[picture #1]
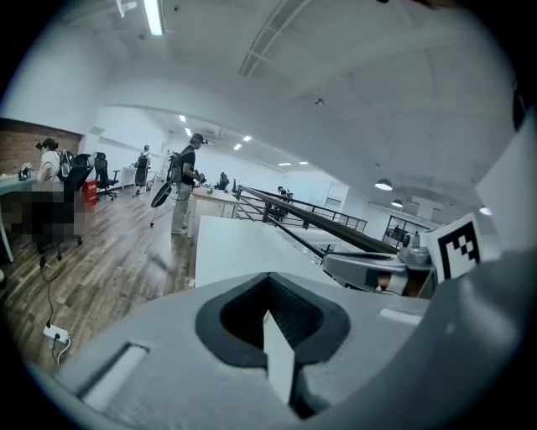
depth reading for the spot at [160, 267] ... 1.1m.
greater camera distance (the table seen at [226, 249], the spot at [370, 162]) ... The spot at [370, 162].
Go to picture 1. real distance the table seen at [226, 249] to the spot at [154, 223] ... 2.3m.
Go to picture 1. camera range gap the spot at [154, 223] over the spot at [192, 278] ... 0.7m.
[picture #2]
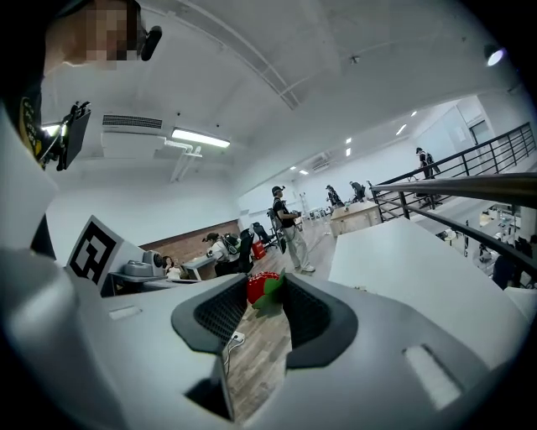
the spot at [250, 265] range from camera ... 2.2m.
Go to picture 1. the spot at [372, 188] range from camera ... 5.0m.
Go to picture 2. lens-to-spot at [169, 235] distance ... 2.4m.
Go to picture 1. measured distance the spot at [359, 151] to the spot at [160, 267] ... 5.4m.
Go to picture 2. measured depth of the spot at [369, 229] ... 0.9m.
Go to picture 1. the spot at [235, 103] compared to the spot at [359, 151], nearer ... The spot at [235, 103].
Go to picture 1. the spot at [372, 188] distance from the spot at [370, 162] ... 2.0m.
